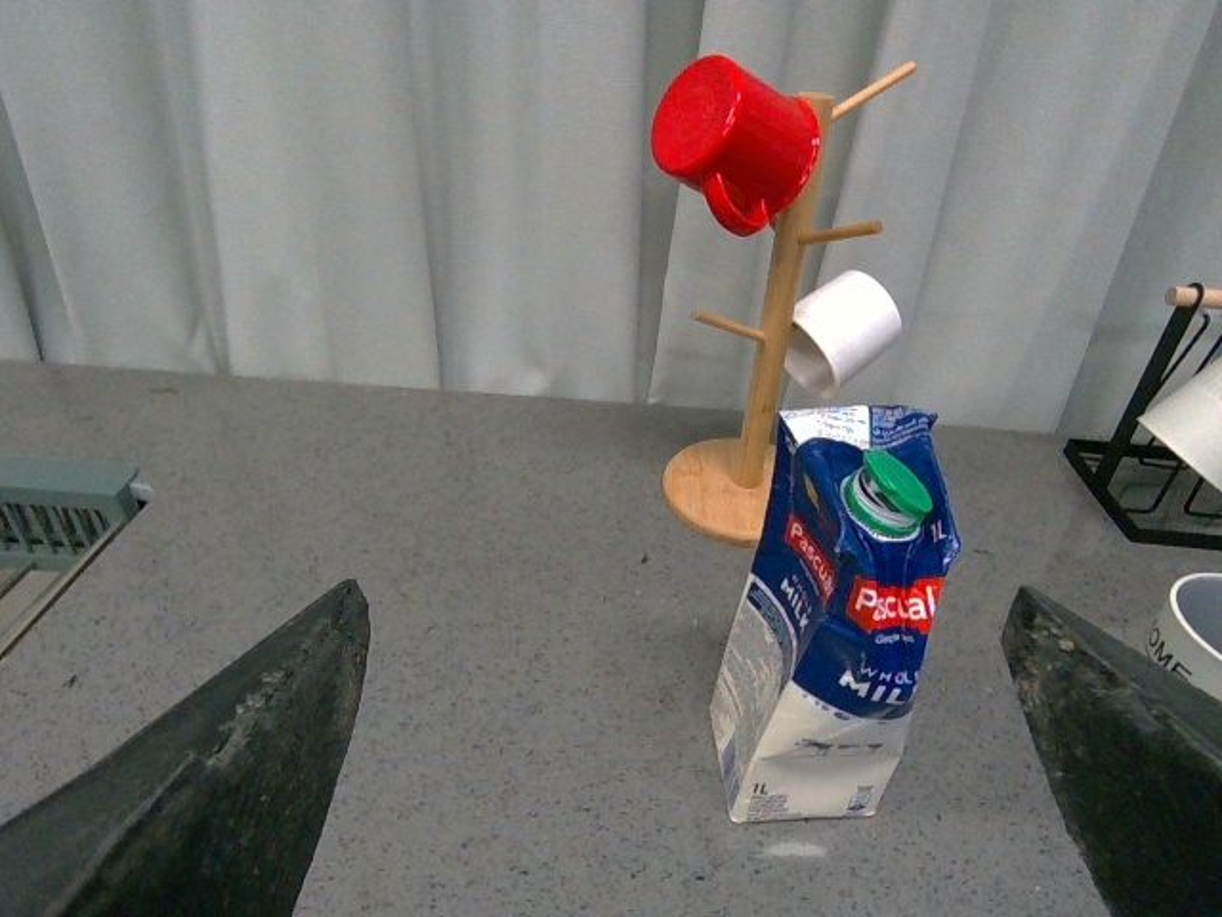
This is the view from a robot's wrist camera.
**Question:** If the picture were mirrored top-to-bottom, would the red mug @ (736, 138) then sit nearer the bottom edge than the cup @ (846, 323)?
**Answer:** Yes.

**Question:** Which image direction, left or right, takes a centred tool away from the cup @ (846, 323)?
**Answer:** Left.

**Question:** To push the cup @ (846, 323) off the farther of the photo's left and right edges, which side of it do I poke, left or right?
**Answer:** Right.

